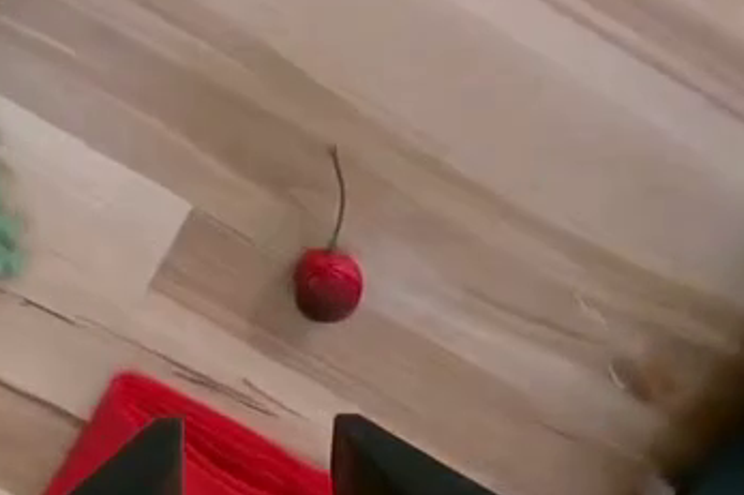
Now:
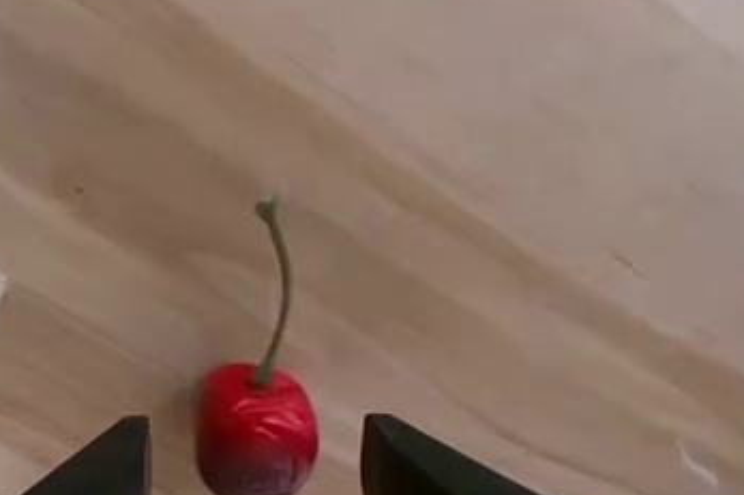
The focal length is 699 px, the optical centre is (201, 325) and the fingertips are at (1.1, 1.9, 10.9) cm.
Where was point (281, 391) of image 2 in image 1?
[340, 257]
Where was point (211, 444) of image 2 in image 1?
[300, 291]
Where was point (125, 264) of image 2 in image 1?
[256, 196]
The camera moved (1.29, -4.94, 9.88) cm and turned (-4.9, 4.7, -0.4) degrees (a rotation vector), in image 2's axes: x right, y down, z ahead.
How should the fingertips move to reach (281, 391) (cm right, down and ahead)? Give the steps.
Match in image 1: (340, 257)
Lens distortion: small
Without the rotation = (340, 257) rotated by (4.9, -4.7, 0.4) degrees = (283, 198)
Parallax in y = 198 - 391 = -193 px
Pixels from centre = 198 - 325 = -127 px
Depth = (focal length * move down - pixels from centre * move ahead) / parallax = (699 * (-4.94) - (-127) * 9.88) / (-193) = (-3453.06 - (-1254.76)) / (-193) = -2198.3 / (-193) = 11.4 cm
Right of the camera = (x - centre x) * depth / focal length = (281 - 201) * 11.4 / 699 = 1.3 cm
Down from the camera = (y - centre y) * depth / focal length = (391 - 325) * 11.4 / 699 = 1.1 cm
Offset = (right, down, depth) - fingertips = (1.3, 1.1, 11.4) - (1.1, 1.9, 10.9) = (0.2, -0.8, 0.5) cm
If I closed now, would that point be between the fingertips? maybe
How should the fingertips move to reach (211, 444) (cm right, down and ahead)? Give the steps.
Match in image 1: (300, 291)
Lens distortion: small
Without the rotation = (300, 291) rotated by (4.9, -4.7, 0.4) degrees = (243, 232)
Parallax in y = 232 - 444 = -212 px
Pixels from centre = 232 - 325 = -93 px
Depth = (focal length * move down - pixels from centre * move ahead) / parallax = (699 * (-4.94) - (-93) * 9.88) / (-212) = (-3453.06 - (-918.84)) / (-212) = -2534.22 / (-212) = 12.0 cm
Right of the camera = (x - centre x) * depth / focal length = (211 - 201) * 12.0 / 699 = 0.2 cm
Down from the camera = (y - centre y) * depth / focal length = (444 - 325) * 12.0 / 699 = 2.0 cm
Offset = (right, down, depth) - fingertips = (0.2, 2.0, 12.0) - (1.1, 1.9, 10.9) = (-0.9, 0.1, 1.1) cm
If I closed now, would that point be between the fingertips? maybe
